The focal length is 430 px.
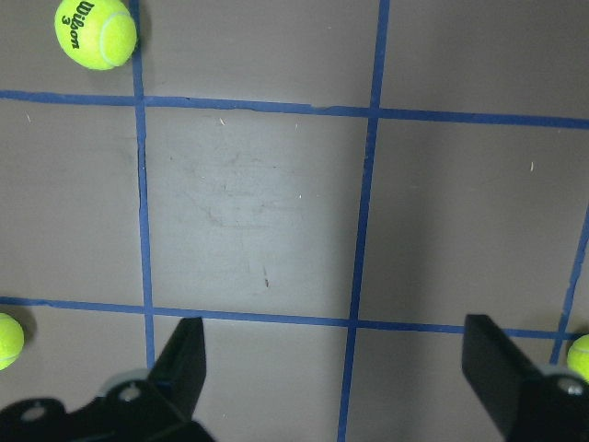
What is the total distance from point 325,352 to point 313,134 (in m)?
0.255

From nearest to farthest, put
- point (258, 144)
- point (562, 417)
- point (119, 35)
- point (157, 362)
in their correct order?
1. point (562, 417)
2. point (157, 362)
3. point (119, 35)
4. point (258, 144)

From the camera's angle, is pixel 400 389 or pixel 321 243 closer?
pixel 321 243

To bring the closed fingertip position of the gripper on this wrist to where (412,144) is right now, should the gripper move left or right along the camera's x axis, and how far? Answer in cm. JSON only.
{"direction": "right", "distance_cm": 10.2}

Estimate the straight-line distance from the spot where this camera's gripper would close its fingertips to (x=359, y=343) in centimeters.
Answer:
36.8

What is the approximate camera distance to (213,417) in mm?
543

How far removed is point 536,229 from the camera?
462 mm

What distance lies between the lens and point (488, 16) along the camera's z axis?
15.96 inches

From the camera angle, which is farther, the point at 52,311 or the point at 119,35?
the point at 52,311

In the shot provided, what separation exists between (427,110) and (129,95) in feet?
0.987

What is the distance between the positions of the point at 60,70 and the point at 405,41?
34.3 cm

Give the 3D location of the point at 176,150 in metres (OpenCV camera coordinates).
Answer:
(-0.132, -0.072, 0.450)

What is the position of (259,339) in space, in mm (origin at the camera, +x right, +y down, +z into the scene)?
(-50, 142, 509)

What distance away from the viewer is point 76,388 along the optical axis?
21.14 inches

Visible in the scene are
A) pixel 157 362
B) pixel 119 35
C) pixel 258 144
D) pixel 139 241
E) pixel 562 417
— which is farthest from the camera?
pixel 139 241

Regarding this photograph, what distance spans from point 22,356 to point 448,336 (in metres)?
0.516

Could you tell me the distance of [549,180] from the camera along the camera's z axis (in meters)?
0.447

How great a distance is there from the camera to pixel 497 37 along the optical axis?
16.14 inches

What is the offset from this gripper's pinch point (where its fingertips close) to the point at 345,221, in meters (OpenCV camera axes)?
(0.036, -0.037, 0.307)

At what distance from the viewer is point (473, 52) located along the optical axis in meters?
0.414

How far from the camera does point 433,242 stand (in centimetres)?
46.9

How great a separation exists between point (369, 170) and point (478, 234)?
13.8 centimetres

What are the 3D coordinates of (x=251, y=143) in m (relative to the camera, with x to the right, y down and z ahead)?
(-0.052, -0.079, 0.445)

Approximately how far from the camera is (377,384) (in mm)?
522

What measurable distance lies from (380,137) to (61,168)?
0.339 meters

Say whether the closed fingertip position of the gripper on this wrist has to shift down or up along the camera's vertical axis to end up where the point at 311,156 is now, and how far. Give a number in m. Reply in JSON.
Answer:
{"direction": "up", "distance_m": 0.105}

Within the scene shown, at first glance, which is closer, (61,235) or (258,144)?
(258,144)
